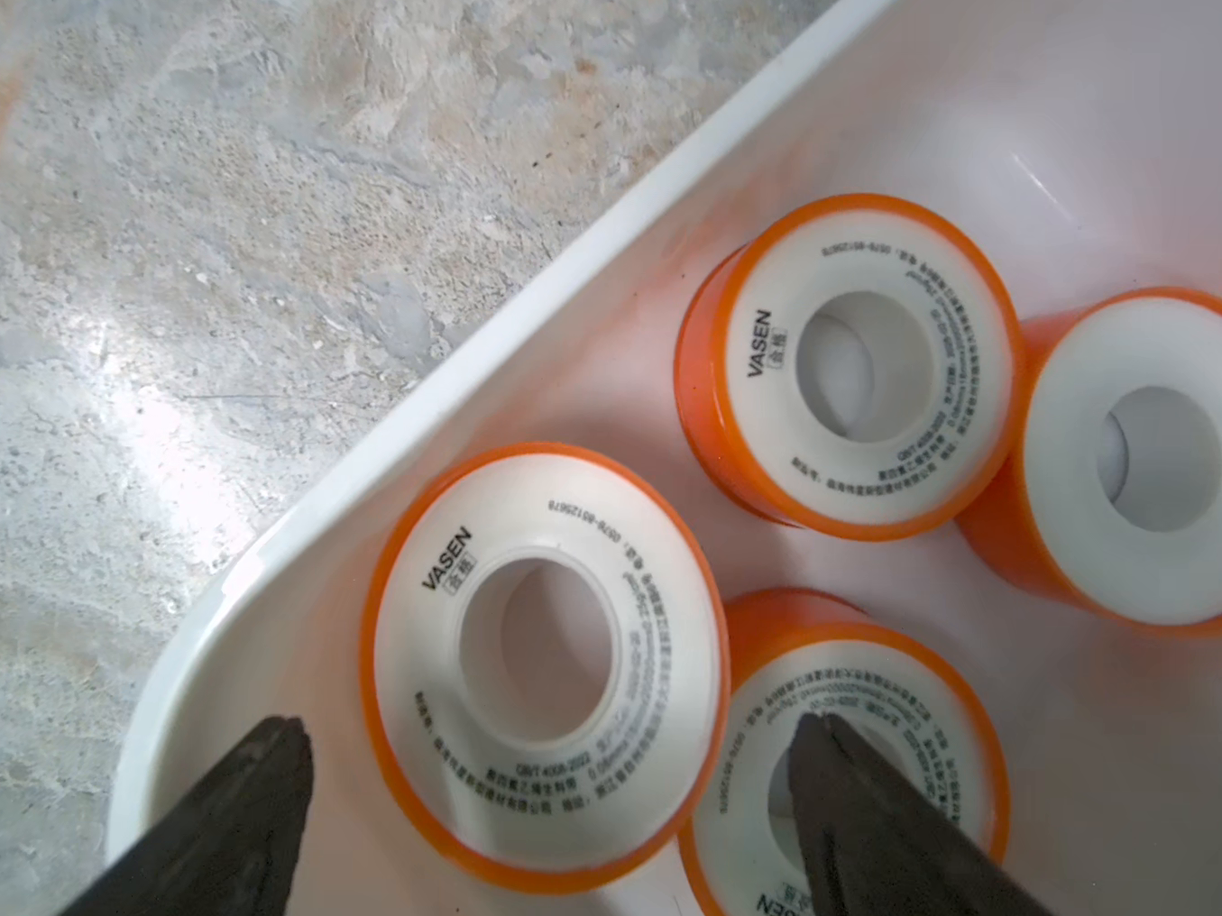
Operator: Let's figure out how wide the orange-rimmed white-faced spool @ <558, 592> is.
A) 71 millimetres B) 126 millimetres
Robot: A
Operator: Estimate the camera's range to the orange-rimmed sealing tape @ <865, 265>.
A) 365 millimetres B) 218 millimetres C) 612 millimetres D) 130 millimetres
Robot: D
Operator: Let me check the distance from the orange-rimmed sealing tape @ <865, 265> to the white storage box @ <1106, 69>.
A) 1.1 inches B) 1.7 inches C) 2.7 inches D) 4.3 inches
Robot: C
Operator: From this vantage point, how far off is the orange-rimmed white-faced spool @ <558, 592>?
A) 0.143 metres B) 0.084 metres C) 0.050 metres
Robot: A
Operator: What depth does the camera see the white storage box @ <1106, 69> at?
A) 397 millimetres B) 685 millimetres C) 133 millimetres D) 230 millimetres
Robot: C
